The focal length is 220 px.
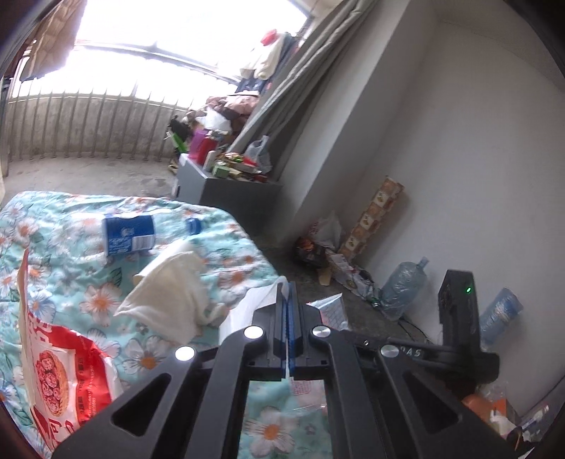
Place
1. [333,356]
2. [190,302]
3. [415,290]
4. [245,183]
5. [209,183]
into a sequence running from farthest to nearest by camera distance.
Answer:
1. [415,290]
2. [245,183]
3. [209,183]
4. [190,302]
5. [333,356]

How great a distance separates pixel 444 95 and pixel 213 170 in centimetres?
183.2

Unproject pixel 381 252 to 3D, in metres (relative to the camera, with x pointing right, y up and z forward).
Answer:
(0.788, -0.117, 1.630)

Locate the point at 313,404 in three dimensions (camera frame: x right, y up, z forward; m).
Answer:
(0.039, -0.216, 0.220)

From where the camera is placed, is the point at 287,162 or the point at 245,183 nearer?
the point at 245,183

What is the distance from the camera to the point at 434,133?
4.064 feet

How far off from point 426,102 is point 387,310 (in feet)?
5.510

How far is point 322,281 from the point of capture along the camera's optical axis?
138.6 cm

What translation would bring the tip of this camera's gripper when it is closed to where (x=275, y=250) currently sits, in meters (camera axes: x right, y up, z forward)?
(-0.052, -0.050, 1.320)

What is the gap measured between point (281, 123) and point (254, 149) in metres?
0.277

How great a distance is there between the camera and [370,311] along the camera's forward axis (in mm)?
1348

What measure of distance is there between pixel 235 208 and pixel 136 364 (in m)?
1.058

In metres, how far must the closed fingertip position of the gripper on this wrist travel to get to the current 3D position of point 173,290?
0.148

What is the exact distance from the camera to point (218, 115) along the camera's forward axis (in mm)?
1282

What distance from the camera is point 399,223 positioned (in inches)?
59.88

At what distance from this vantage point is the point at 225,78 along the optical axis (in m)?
1.673

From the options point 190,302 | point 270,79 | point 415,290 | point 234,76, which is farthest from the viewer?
point 234,76

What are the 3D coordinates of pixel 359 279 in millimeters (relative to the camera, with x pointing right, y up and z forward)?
(536, -291, 1449)

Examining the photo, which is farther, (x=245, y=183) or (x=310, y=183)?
(x=310, y=183)

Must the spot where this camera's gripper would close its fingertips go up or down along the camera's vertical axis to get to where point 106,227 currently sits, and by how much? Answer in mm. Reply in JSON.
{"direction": "up", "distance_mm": 49}

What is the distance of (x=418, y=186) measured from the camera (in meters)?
1.397

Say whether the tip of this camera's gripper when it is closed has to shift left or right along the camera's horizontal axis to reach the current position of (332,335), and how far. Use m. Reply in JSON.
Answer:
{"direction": "right", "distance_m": 0.019}

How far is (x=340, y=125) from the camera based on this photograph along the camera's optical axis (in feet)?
3.833

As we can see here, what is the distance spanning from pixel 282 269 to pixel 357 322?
22.50 inches

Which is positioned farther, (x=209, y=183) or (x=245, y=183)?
(x=245, y=183)

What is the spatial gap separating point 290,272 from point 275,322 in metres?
1.249

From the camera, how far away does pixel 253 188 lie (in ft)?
3.878
